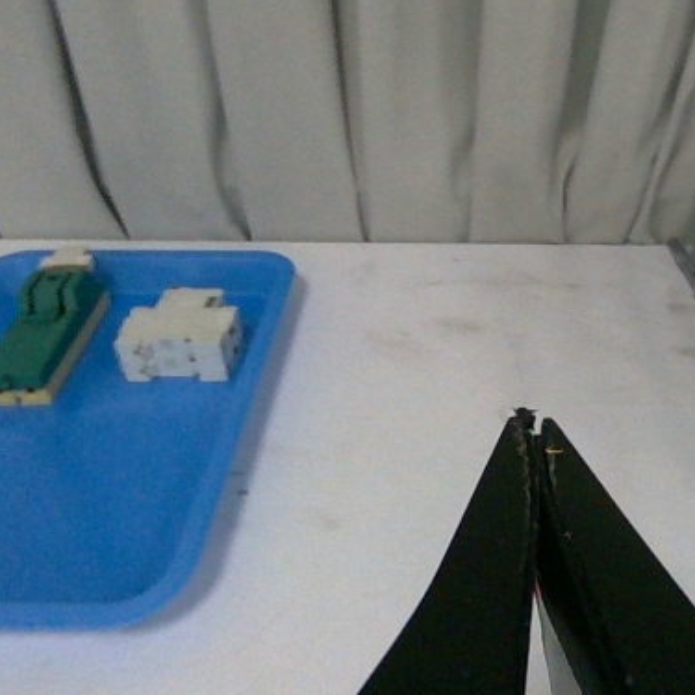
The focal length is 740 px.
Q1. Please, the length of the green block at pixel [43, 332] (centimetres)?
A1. 12.4 centimetres.

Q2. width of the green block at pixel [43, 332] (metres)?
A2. 0.053 metres.

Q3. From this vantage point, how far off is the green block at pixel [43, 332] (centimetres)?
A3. 51.6 centimetres.

